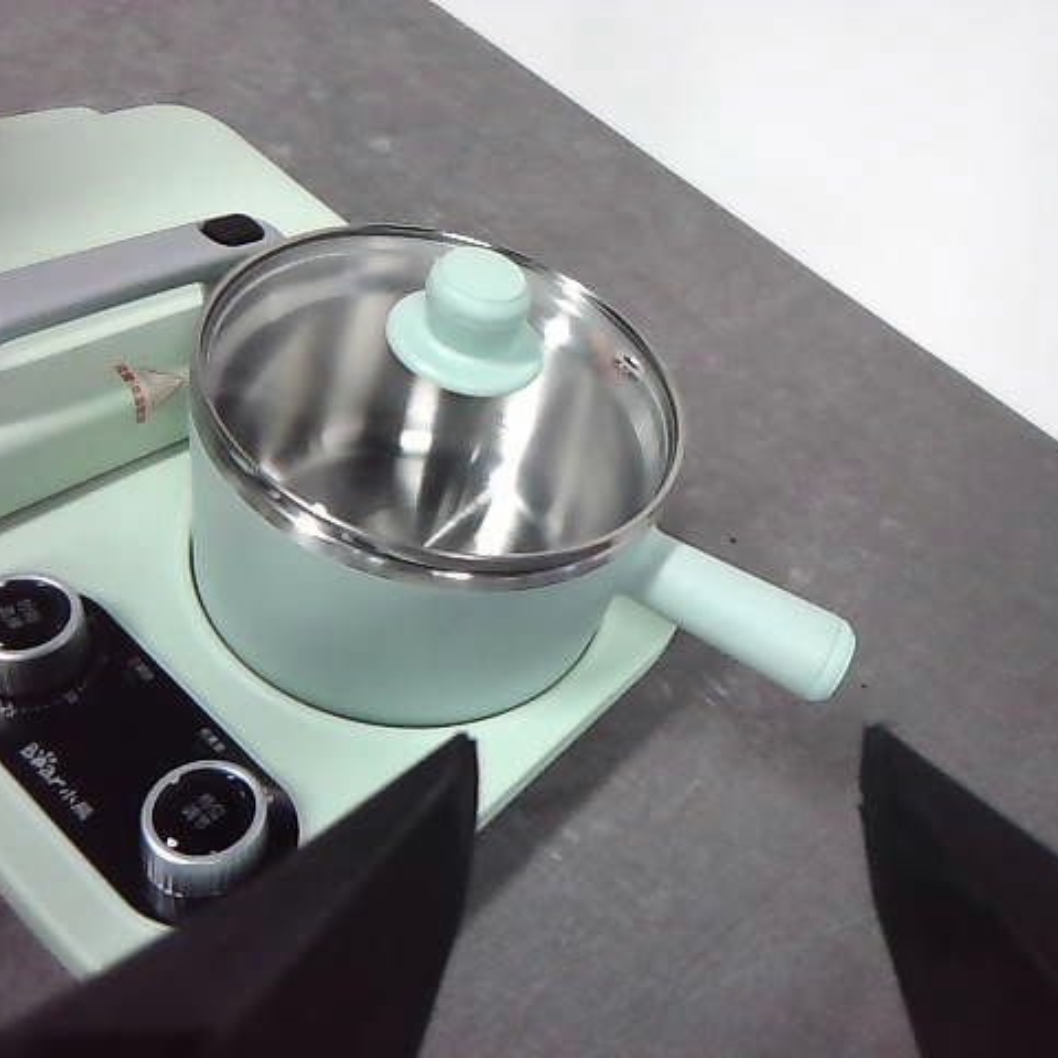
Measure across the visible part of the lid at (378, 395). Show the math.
Actual span ≈ 15.5 cm
Opposite edges: (194, 359), (678, 456)
Span in pixels = sqrt((678 - 194)^2 + (456 - 359)^2) = 494 px
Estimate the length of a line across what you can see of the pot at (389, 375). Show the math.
Actual span ≈ 15.3 cm
Opposite edges: (499, 250), (528, 697)
Span in pixels = sqrt((528 - 499)^2 + (697 - 250)^2) = 448 px
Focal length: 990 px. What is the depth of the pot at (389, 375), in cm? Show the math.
Distance from the camera = focal length * actual span / span in pixels = 990 * 15.3 / 448 = 33.8 cm
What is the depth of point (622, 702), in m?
0.443
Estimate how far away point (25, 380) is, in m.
0.332
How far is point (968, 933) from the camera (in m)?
0.088
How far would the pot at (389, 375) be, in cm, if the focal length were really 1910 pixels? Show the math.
Distance from the camera = focal length * actual span / span in pixels = 1910 * 15.3 / 448 = 65.2 cm
